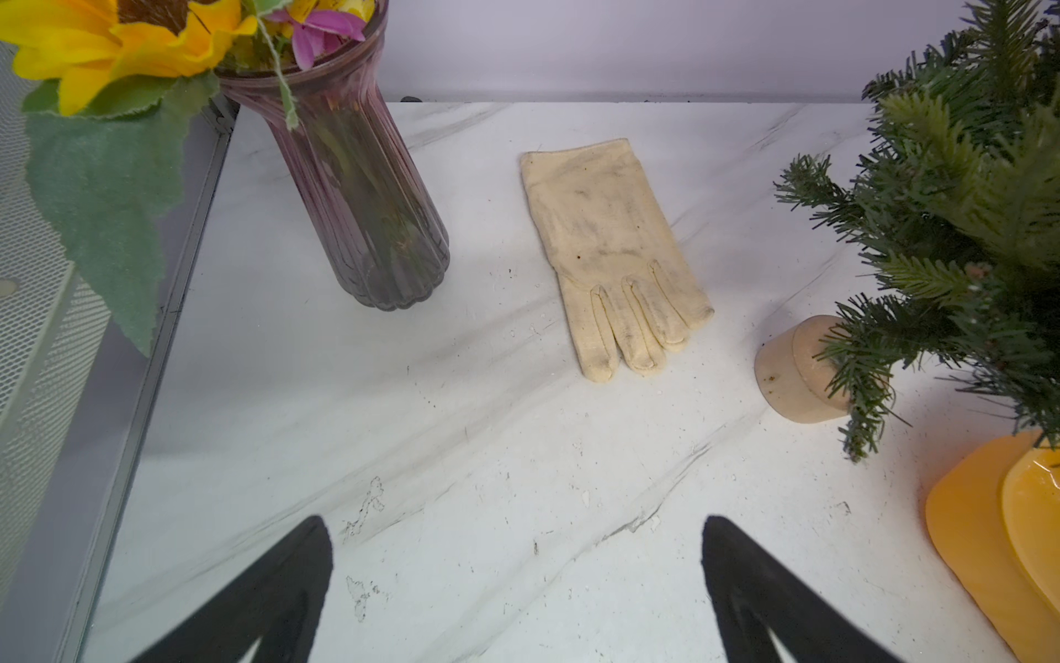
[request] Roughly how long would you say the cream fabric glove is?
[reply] 246mm.
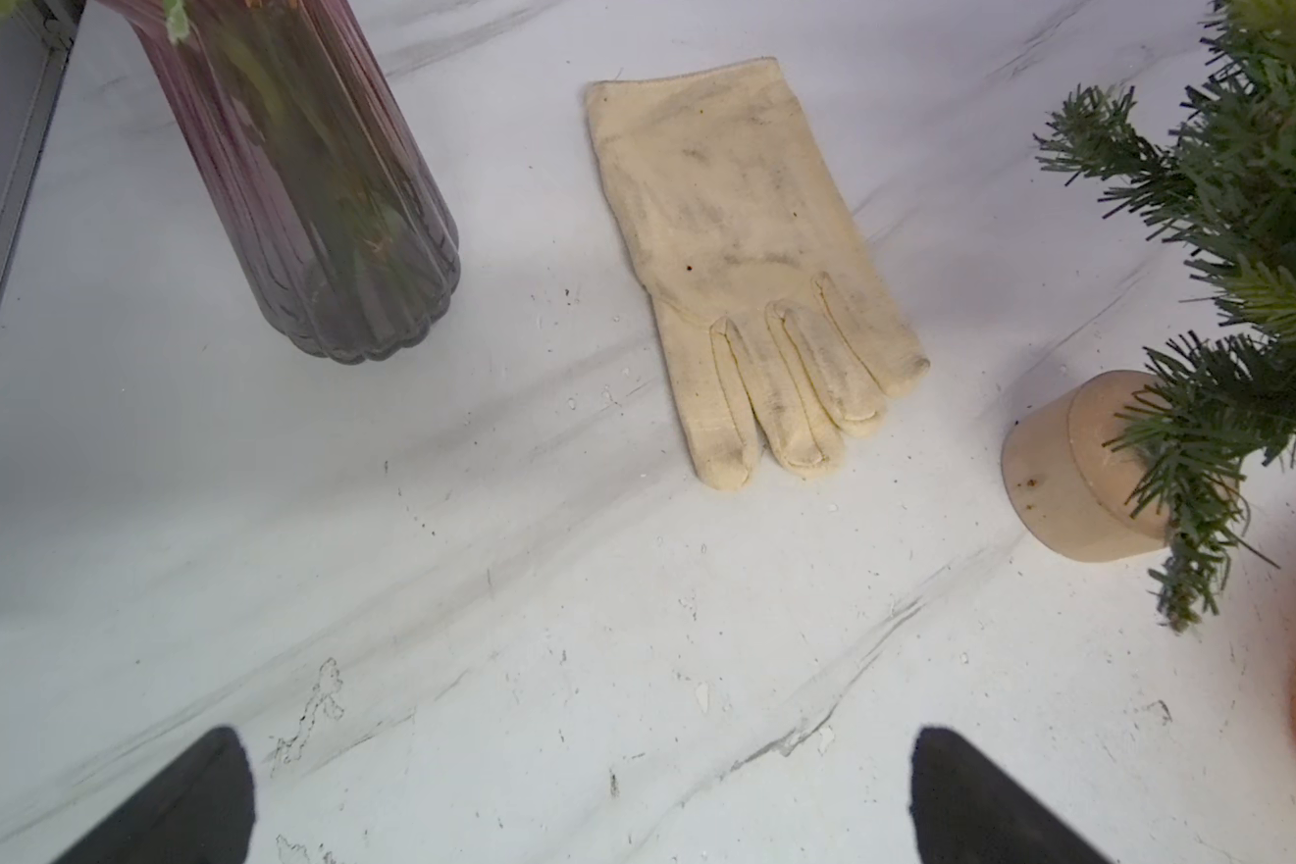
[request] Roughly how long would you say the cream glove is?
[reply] 246mm.
